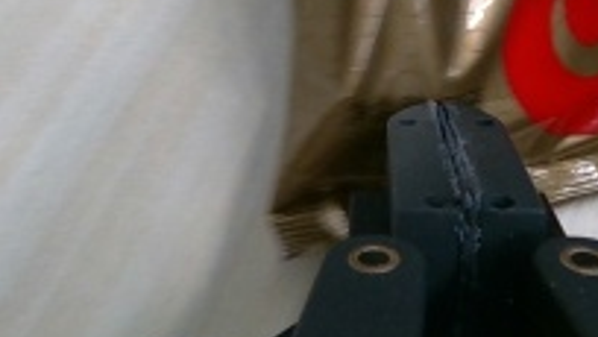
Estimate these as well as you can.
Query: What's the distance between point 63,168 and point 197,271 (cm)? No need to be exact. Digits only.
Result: 3
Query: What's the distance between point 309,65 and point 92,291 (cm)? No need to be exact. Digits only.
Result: 6
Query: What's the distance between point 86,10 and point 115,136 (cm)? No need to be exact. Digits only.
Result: 3
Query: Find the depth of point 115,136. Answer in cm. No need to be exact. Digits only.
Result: 13
